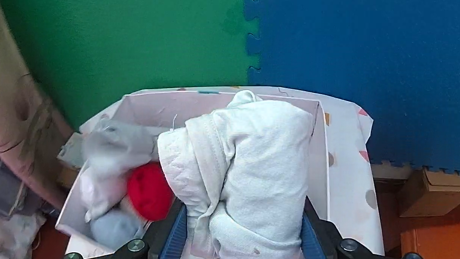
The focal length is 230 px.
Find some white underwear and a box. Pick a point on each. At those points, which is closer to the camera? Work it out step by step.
White underwear: pixel (258, 186), depth: about 9.3 cm
Box: pixel (322, 156), depth: about 24.9 cm
Comparison: 9.3 < 24.9
Closer: white underwear
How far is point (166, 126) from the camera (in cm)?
37.1
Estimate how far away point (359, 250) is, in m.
0.07
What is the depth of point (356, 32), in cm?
34.0
